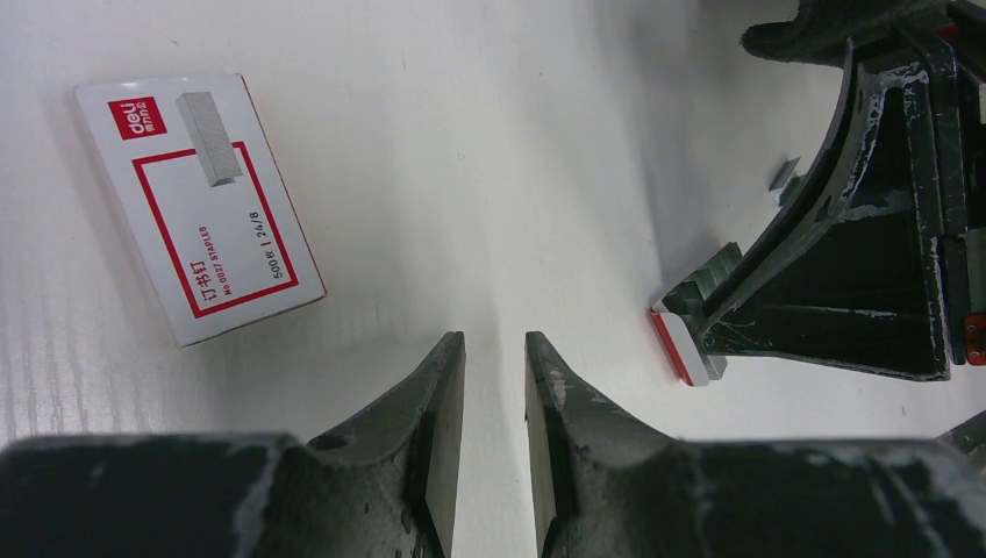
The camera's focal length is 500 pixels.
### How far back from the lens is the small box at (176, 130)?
0.130 meters

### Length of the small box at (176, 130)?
0.067 meters

